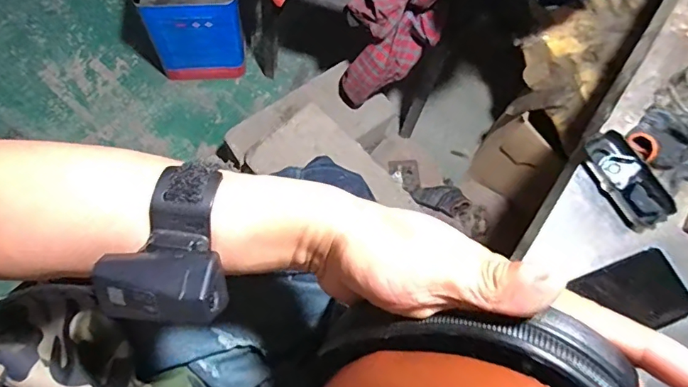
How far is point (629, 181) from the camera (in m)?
0.536
